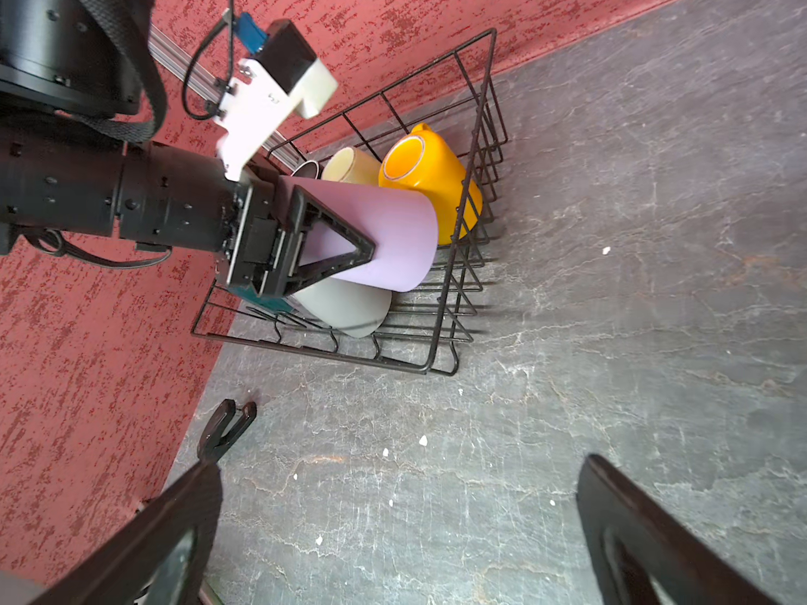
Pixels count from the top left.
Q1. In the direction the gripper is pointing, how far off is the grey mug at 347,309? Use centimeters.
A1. about 28.1 centimeters

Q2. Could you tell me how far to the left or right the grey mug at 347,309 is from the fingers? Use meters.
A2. 0.054 meters left

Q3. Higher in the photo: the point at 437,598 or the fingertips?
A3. the fingertips

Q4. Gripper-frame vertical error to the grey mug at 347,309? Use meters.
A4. 0.125 meters down

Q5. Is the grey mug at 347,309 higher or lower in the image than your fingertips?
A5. higher

